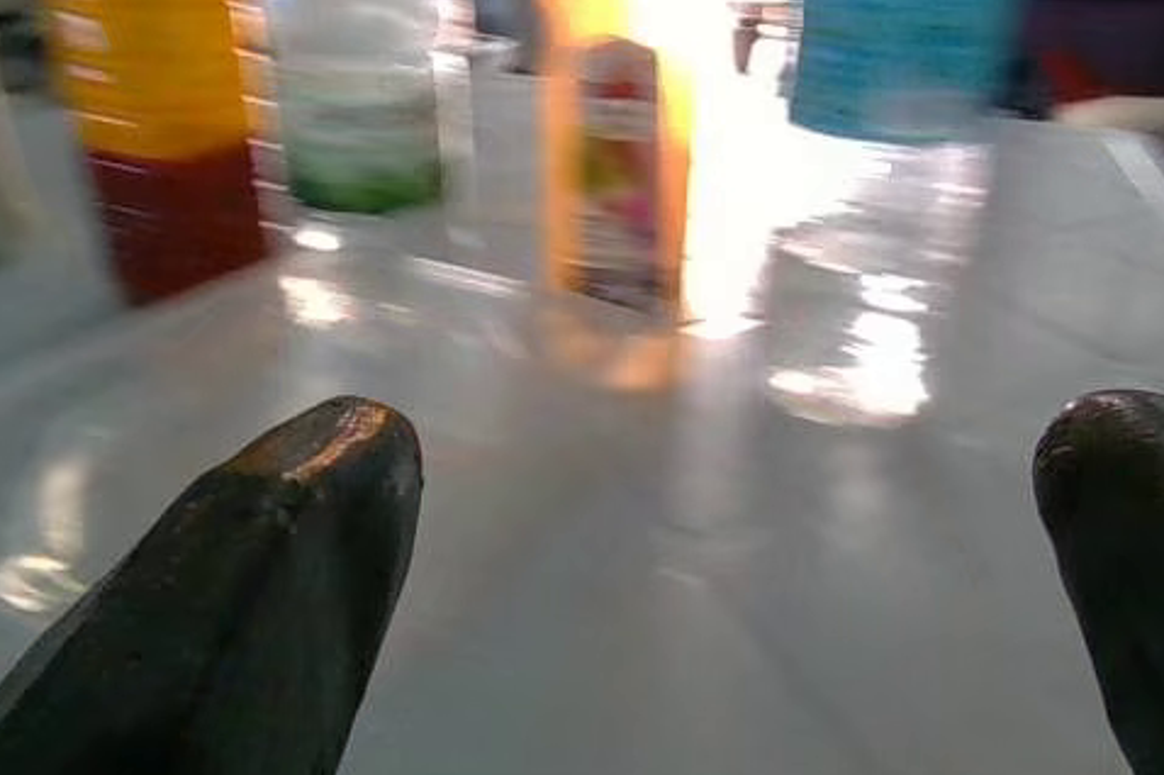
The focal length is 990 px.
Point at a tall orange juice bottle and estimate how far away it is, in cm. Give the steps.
Position in the image: (152, 32)
Opposite edges: (53, 62), (240, 43)
Span in pixels = √((240 − 53)² + (62 − 43)²) = 188 px
Actual span ≈ 6.4 cm
Depth = focal length × actual span ÷ span in pixels = 990 × 6.4 ÷ 188 = 33.7 cm
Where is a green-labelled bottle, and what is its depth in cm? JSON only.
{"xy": [354, 47], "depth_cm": 31.8}
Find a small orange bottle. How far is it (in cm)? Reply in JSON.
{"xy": [619, 96], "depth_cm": 30.0}
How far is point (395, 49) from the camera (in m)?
0.321
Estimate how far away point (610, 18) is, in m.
0.291
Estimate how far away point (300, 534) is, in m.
0.072
